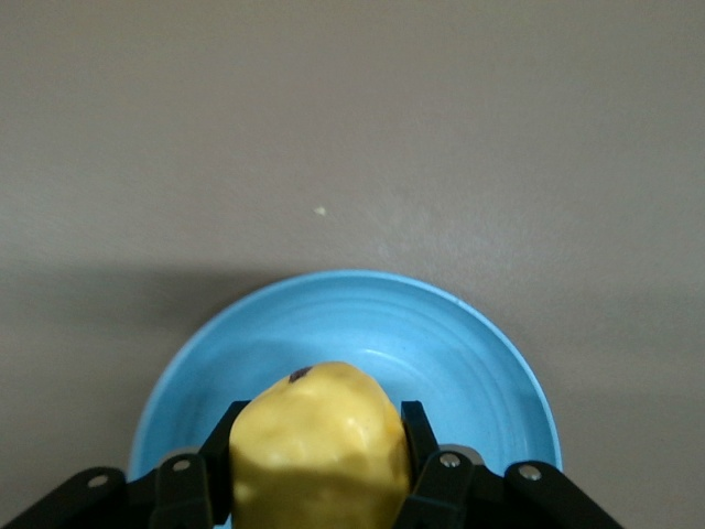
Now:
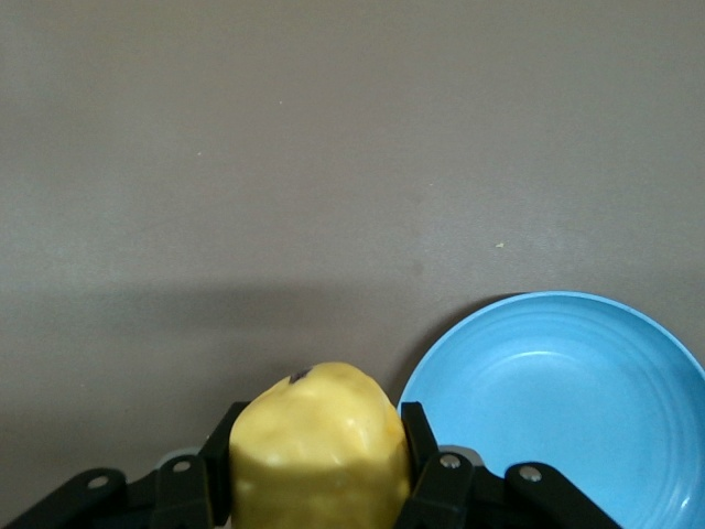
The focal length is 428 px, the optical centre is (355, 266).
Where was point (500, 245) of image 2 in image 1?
[322, 210]
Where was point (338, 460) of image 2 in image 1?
moved
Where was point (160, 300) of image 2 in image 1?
out of view
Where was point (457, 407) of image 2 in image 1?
hidden
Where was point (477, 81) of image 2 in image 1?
[313, 4]
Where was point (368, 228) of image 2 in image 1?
[155, 177]
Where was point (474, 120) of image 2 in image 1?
[304, 53]
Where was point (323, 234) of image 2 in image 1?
[94, 179]
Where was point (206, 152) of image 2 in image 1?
out of view
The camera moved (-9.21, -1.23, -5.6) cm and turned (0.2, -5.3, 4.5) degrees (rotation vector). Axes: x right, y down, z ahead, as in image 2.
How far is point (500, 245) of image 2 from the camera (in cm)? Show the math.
Same point in image 1: (322, 210)
Lens distortion: small
Without the rotation = (322, 210) rotated by (-0.2, 5.3, -4.5) degrees = (357, 213)
Shift in x = 357 - 500 = -143 px
Pixels from centre = 357 - 355 = 2 px
Depth = (focal length · move right - pixels from centre · move ahead) / shift = (428 · (-9.21) - 2 · (-5.6)) / (-143) = (-3941.88 - (-11.2)) / (-143) = -3930.68 / (-143) = 27.5 cm
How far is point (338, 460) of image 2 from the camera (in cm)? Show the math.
Same point in image 1: it moved, so can't triangulate
Depth ≈ 12.2 cm
